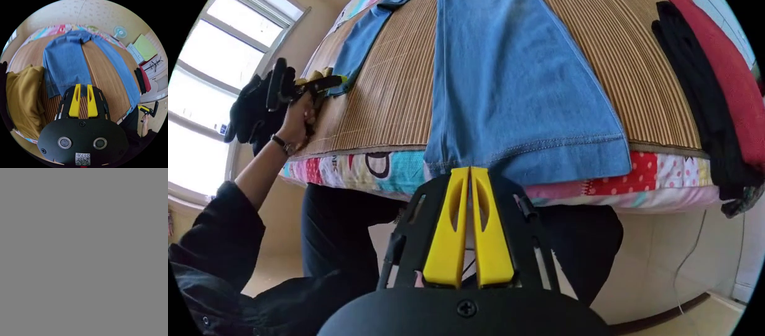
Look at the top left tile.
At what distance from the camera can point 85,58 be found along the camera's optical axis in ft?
0.888

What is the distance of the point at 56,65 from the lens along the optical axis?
0.690 ft

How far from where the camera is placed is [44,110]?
144mm

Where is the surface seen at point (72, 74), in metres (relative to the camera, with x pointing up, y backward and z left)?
(0.053, -0.216, 0.058)

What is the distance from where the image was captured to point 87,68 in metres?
0.244

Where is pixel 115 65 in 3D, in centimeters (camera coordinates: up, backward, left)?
(16.7, -33.2, -24.9)

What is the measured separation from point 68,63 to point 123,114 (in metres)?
0.435

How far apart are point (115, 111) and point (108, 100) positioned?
8.0 cm

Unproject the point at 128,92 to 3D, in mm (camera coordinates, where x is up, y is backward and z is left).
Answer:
(-50, -275, -322)

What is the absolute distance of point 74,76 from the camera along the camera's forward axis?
215 millimetres

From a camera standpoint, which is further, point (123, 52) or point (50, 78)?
point (123, 52)

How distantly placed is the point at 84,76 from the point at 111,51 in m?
0.460

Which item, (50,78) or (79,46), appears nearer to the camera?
(50,78)

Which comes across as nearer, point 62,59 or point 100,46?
point 62,59

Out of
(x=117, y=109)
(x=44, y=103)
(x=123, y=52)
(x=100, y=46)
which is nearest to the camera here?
(x=44, y=103)

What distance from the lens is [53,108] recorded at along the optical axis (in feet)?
0.517

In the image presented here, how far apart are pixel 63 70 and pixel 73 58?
0.095 metres

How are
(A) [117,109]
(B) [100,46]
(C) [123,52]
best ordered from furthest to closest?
(C) [123,52] > (B) [100,46] > (A) [117,109]

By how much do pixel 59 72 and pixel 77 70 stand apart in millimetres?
89

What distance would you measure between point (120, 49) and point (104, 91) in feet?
2.869

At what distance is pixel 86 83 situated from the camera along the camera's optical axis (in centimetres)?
21.7

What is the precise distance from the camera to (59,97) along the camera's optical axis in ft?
0.583

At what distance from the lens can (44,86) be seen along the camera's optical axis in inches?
6.85
